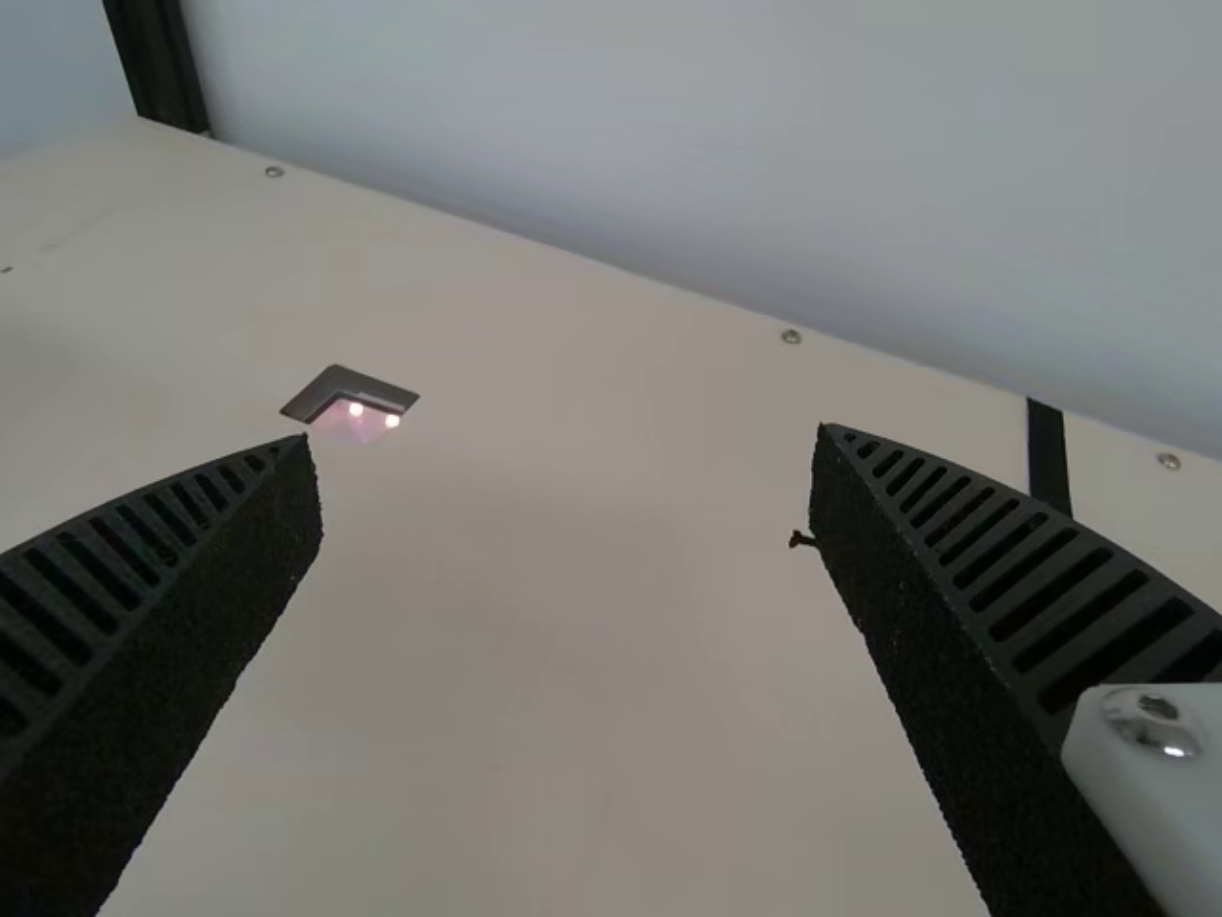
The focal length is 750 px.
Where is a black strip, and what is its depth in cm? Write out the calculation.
Location: (149, 29)
Edge pixels: (127, 73), (191, 57)
Apparent size = √((191 - 127)² + (73 - 57)²) = 66 px
Actual size ≈ 5.5 cm
Depth = focal length × actual size / apparent size = 750 × 5.5 / 66 = 62.5 cm
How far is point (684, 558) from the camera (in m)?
0.388
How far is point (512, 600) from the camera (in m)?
0.360
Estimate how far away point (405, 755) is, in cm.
30.3
